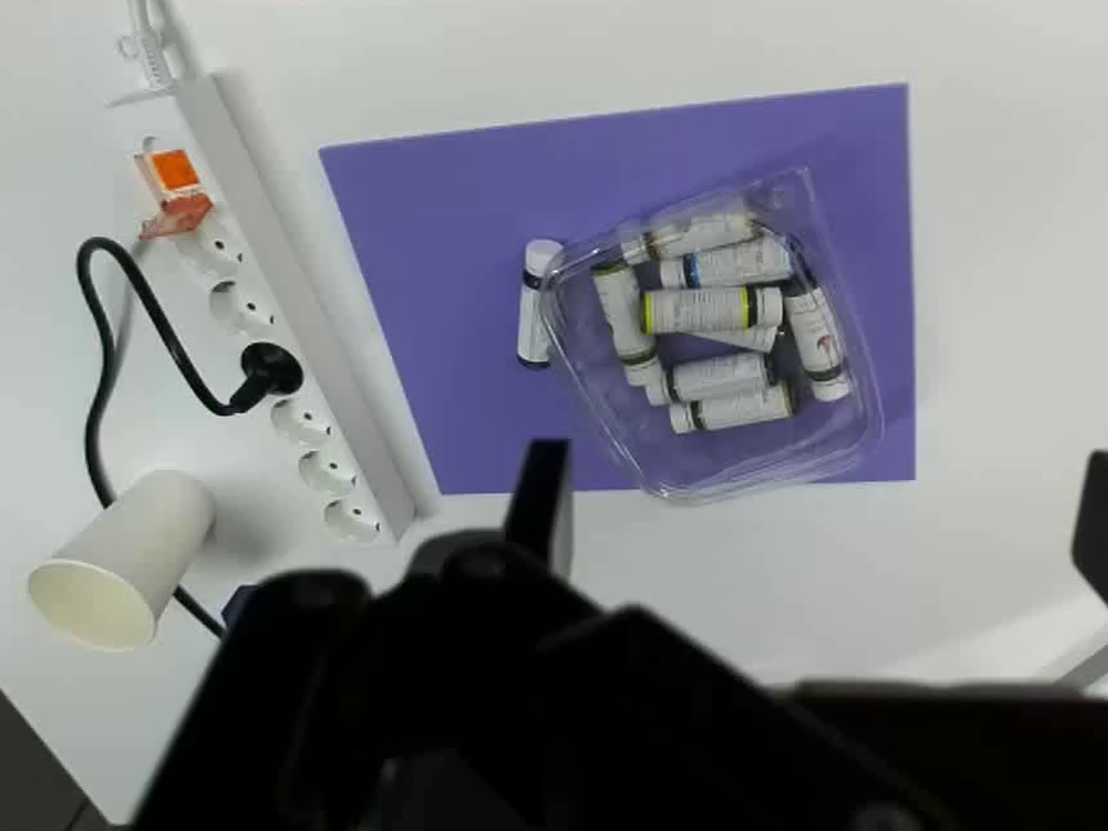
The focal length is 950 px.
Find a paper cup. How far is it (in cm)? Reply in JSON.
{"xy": [134, 547], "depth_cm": 65.1}
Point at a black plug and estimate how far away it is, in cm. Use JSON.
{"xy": [267, 369], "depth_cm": 59.3}
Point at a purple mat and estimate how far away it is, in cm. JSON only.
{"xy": [444, 225], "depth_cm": 56.3}
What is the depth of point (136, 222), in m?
0.587
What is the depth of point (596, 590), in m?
0.728
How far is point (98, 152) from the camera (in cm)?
56.1
